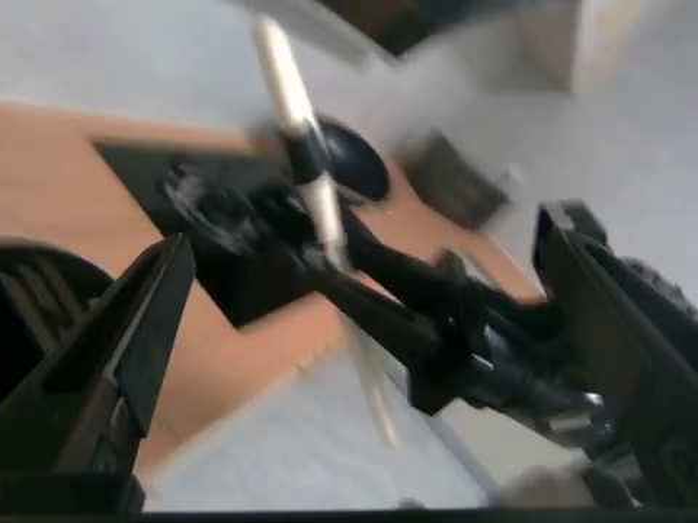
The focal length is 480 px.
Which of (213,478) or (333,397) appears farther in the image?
(333,397)

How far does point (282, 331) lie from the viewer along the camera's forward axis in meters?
0.79

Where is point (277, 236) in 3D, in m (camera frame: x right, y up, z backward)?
(-0.148, 0.051, -0.960)

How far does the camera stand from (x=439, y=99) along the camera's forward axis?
1.71 meters

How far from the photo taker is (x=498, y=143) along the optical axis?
1.87m

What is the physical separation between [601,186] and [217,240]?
1.49m

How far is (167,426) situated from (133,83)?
644 mm

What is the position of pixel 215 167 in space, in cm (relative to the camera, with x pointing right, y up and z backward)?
(-27.6, 19.3, -97.2)

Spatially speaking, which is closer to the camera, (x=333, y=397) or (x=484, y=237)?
(x=333, y=397)

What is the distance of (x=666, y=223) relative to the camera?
5.479 feet

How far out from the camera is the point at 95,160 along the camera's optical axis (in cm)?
73.5

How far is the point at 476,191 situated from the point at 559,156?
0.36m

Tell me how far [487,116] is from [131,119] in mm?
1368

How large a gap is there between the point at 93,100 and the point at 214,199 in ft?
0.89

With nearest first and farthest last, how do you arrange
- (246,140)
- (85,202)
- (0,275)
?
(0,275), (85,202), (246,140)

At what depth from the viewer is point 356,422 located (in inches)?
60.52

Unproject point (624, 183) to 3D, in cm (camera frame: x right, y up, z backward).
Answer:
(98.0, 27.7, -171.3)

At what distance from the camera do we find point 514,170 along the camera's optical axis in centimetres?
185.8

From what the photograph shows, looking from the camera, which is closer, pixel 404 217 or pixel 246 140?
pixel 246 140

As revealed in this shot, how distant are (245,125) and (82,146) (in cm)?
47.4

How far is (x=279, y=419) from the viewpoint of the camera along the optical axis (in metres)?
1.46

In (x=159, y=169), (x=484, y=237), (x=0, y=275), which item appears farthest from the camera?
(x=484, y=237)

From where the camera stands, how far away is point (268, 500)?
1.31m
